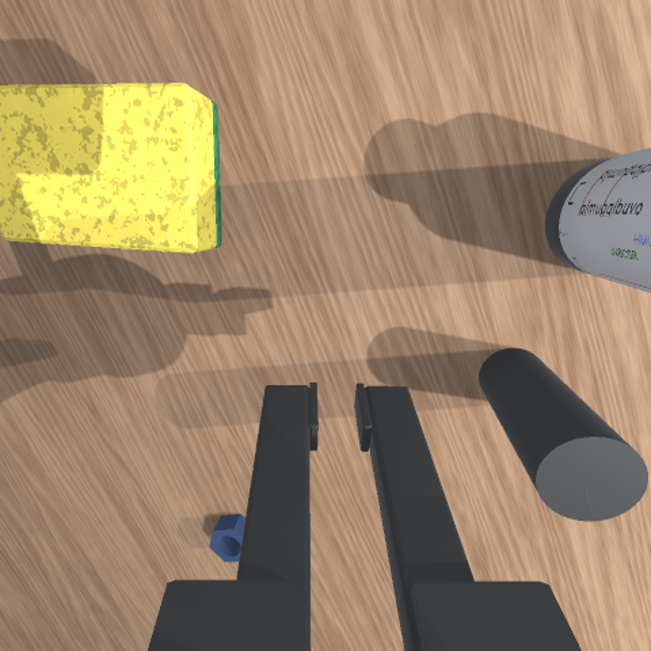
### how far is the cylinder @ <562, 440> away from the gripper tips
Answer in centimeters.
approx. 7.3 cm

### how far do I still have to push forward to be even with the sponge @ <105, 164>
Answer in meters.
approx. 0.094 m

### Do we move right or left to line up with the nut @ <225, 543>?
left

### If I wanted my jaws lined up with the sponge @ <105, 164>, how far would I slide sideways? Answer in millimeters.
left 100 mm

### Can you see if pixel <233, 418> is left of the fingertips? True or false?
true

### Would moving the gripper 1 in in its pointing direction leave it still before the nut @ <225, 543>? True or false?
true

